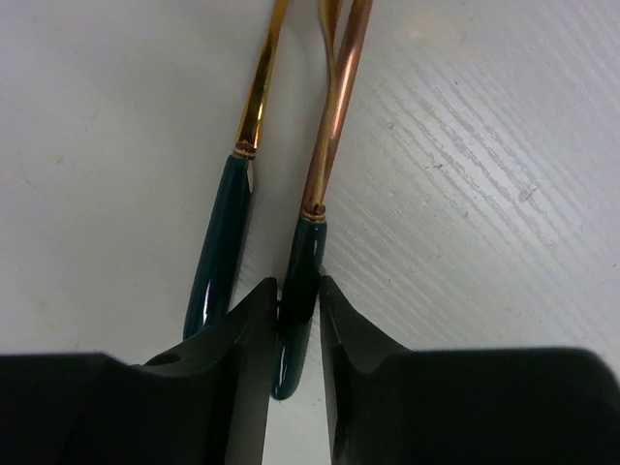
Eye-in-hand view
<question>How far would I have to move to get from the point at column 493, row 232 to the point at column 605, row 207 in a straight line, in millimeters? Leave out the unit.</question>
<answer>39</answer>
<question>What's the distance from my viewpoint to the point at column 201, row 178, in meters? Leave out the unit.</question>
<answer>0.137</answer>
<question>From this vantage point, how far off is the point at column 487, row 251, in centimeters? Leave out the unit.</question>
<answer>14.0</answer>
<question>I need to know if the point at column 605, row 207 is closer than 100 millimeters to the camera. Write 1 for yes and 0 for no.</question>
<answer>0</answer>
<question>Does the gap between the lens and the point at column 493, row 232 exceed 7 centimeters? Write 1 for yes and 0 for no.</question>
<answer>1</answer>
